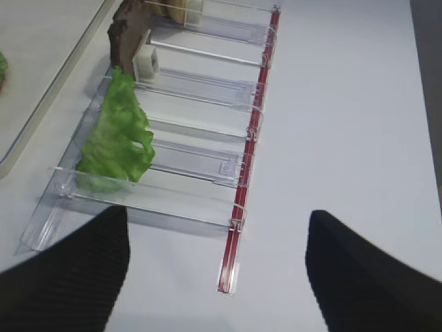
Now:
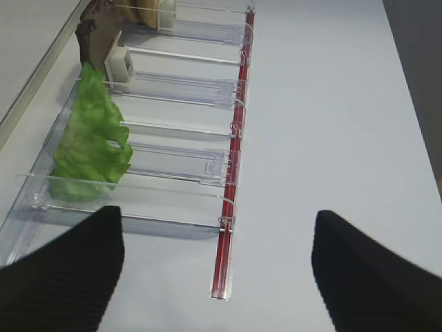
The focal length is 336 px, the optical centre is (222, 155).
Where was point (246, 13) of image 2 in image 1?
[272, 12]
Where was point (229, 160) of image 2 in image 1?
[243, 163]
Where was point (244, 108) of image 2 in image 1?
[261, 113]
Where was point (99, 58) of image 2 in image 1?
[127, 55]
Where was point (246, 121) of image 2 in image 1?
[262, 125]
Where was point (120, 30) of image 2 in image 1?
[149, 29]
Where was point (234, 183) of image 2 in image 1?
[246, 185]
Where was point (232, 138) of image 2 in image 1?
[247, 141]
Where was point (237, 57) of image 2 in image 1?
[258, 58]
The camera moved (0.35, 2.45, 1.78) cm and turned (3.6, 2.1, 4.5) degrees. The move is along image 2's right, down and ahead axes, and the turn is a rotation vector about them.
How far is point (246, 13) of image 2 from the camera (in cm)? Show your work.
Match in image 1: (272, 12)
Lens distortion: small
With the camera's turn undone = (272, 12) rotated by (-3.6, -2.1, -4.5) degrees = (248, 34)
Shift in y = 34 - 13 = 21 px
Pixels from centre = 34 - 155 = -121 px
Depth = (focal length * move down - pixels from centre * move ahead) / shift = (336 * 2.45 - (-121) * 1.78) / 21 = (823.2 - (-215.38)) / 21 = 1038.58 / 21 = 49.5 cm
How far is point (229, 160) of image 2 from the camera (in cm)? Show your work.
Match in image 1: (243, 163)
Lens distortion: small
With the camera's turn undone = (243, 163) rotated by (-3.6, -2.1, -4.5) degrees = (232, 183)
Shift in y = 183 - 160 = 23 px
Pixels from centre = 183 - 155 = 28 px
Depth = (focal length * move down - pixels from centre * move ahead) / shift = (336 * 2.45 - 28 * 1.78) / 23 = (823.2 - 49.84) / 23 = 773.36 / 23 = 33.6 cm
